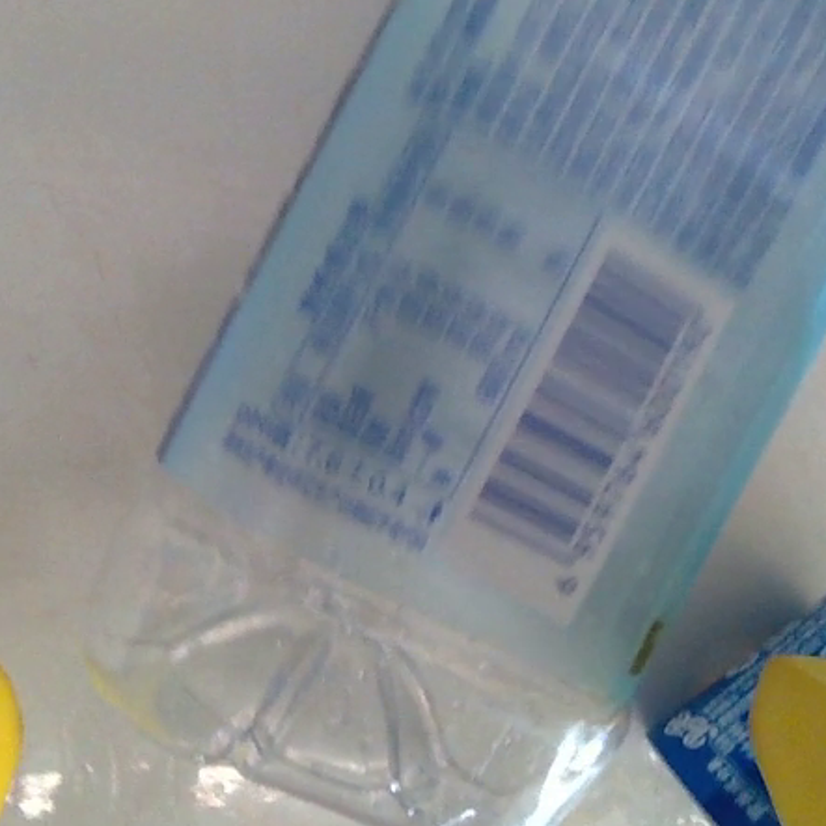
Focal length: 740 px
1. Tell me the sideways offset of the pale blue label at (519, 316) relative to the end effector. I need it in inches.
right: 0.9 inches
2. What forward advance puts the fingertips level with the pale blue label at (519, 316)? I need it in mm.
48 millimetres
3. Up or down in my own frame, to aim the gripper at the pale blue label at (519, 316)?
up
